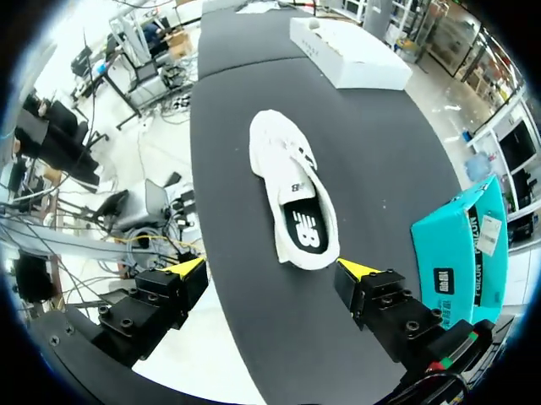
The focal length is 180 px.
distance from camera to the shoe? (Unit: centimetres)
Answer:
22.9cm
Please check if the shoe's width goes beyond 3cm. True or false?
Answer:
true
